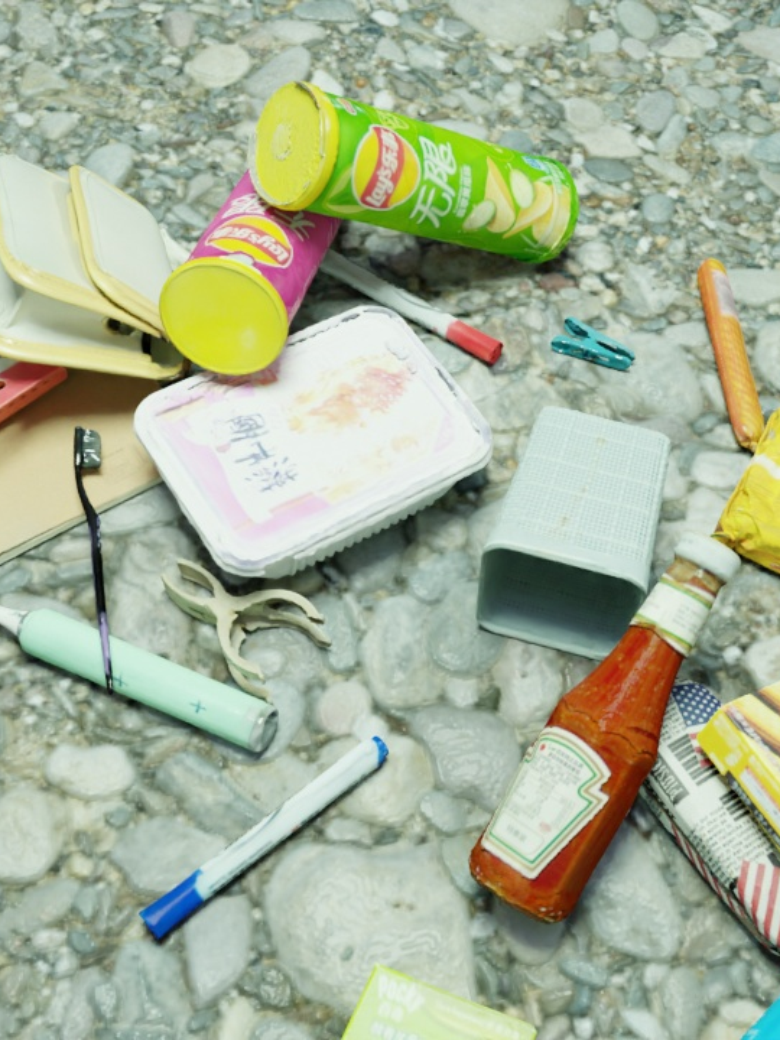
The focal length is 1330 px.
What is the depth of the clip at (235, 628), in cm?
72.2
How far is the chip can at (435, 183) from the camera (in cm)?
82.3
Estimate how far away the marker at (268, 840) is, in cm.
67.6
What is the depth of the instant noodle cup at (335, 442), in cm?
77.3
